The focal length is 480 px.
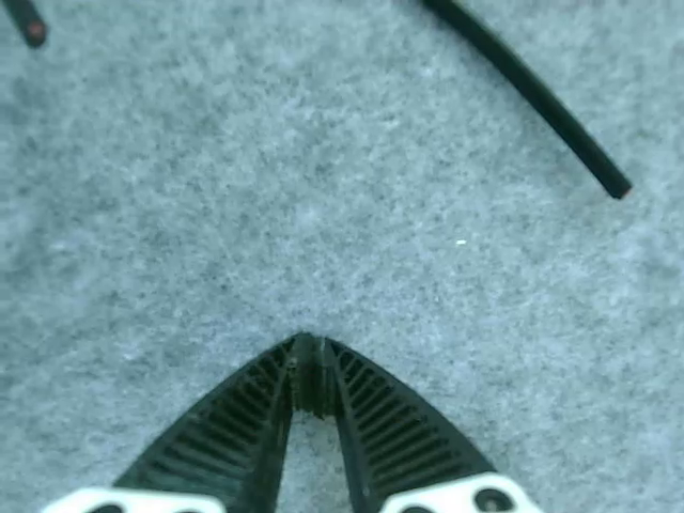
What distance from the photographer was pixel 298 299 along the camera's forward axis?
0.381ft

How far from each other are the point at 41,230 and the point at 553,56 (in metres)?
0.123

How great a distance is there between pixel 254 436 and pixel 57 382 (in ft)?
0.200

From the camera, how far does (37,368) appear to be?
4.60 inches

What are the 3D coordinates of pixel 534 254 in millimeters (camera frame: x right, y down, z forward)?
(44, 0, 115)

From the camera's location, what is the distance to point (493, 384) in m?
0.121

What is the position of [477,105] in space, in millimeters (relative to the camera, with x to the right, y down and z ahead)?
(29, -34, 109)

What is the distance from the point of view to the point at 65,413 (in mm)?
119

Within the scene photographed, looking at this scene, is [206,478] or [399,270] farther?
[399,270]

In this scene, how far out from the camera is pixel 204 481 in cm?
7.8

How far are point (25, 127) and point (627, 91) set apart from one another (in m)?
0.136

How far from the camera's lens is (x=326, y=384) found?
110 mm

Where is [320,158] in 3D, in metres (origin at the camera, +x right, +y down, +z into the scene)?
(-0.007, -0.023, 0.111)

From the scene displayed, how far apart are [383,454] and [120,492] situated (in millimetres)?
42

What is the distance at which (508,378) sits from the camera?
12.1 centimetres

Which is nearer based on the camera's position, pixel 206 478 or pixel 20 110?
pixel 206 478

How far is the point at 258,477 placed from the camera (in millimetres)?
81

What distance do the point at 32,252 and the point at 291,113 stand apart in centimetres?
6.8

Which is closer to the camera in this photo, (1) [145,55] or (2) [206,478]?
(2) [206,478]

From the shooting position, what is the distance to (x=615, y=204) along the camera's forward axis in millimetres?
114

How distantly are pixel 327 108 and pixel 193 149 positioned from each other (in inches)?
1.25
